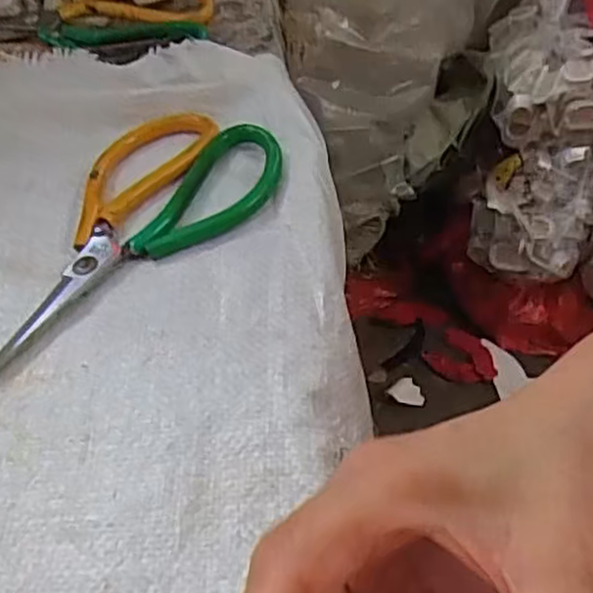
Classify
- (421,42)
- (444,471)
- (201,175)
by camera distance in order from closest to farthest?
(444,471) < (201,175) < (421,42)

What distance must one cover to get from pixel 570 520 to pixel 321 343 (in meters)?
0.168

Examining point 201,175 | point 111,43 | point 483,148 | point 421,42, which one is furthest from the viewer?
point 483,148

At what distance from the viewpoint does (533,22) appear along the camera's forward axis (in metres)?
1.074

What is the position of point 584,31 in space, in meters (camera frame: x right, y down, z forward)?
(0.401, -0.368, 1.011)

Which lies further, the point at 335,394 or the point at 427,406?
the point at 427,406

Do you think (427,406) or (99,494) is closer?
(99,494)

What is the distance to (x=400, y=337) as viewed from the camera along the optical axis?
119.1 cm

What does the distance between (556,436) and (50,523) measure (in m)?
0.193

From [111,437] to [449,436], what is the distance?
0.164 m

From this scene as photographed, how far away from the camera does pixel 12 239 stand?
1.264ft

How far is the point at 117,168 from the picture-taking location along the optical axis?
40.0 centimetres

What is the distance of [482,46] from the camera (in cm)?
111.2

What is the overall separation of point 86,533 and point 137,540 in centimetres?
2.1

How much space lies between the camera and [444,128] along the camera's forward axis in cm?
109.0

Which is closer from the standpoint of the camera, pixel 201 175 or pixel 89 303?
pixel 89 303

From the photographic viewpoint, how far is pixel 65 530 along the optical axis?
0.277 m

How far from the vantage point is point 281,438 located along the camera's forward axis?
0.290 meters

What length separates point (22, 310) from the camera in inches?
13.81

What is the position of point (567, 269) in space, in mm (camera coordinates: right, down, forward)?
(401, -40, 1075)

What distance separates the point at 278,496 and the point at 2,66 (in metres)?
0.346

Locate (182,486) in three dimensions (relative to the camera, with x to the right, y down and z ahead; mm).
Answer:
(-44, 74, 283)

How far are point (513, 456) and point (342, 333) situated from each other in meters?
0.162
